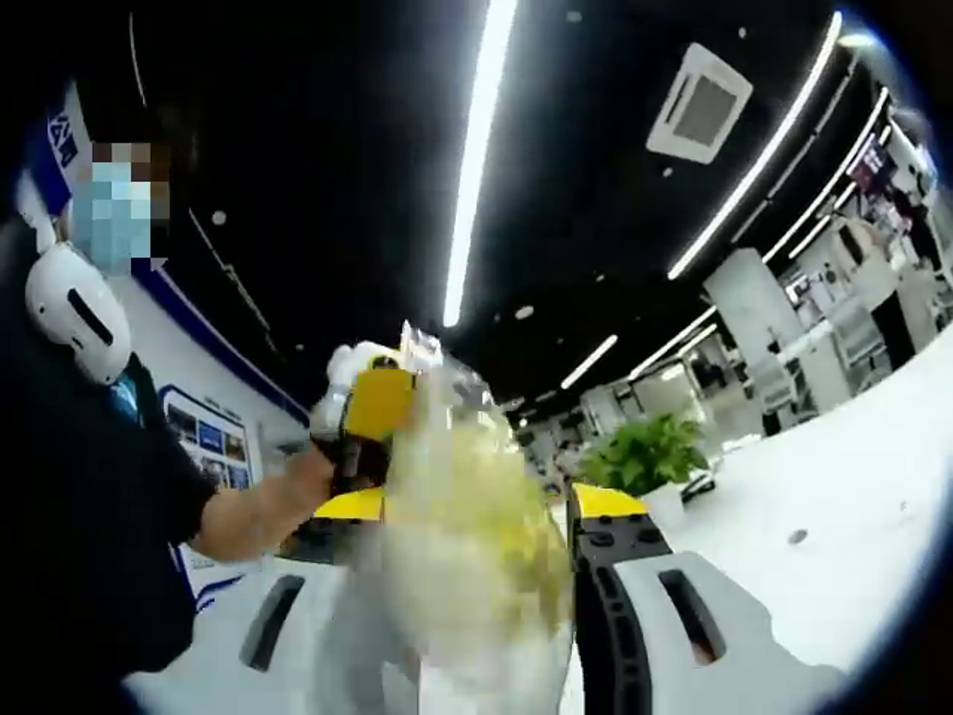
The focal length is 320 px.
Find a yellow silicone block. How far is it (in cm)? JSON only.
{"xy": [381, 391], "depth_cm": 11.8}
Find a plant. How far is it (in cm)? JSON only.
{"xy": [652, 453], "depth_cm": 64.8}
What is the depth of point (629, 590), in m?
0.05
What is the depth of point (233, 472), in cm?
151.3
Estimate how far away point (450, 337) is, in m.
3.60
